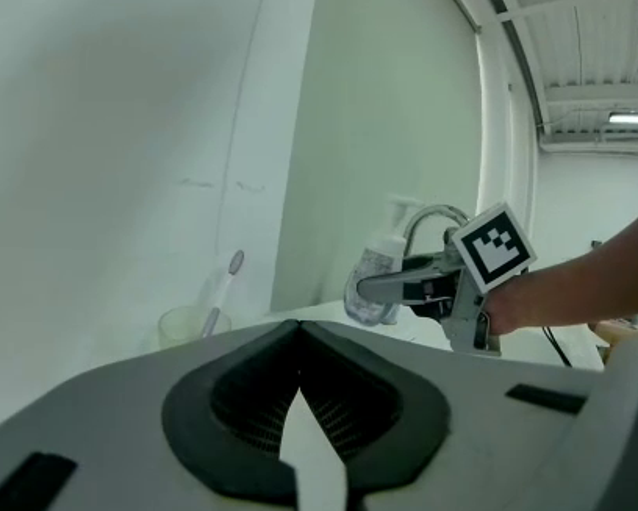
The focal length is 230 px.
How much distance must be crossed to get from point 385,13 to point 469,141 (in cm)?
91.6

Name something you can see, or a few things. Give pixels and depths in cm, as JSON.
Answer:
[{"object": "bottle", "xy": [372, 261], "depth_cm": 28.7}]

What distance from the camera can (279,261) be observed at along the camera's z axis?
0.54 metres

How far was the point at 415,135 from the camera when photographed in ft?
2.52

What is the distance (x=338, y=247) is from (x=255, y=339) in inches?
21.94

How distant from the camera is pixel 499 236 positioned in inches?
7.86

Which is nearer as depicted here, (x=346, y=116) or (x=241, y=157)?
(x=241, y=157)

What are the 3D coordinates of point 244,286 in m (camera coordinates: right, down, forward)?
(-0.104, 0.047, 0.330)

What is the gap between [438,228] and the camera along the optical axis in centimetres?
103.6

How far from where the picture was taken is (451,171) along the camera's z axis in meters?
1.03

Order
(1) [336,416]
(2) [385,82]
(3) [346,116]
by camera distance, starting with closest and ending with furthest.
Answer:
(1) [336,416] < (3) [346,116] < (2) [385,82]

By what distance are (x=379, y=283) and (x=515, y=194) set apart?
1.76 m

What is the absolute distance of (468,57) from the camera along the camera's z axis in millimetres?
1038

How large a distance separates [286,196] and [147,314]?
35.5 cm

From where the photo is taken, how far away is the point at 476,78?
3.787 feet

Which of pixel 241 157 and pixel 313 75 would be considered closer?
pixel 241 157

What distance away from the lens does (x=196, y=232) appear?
0.27 m

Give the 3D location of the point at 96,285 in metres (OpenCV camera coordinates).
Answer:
(-0.250, 0.047, 0.209)
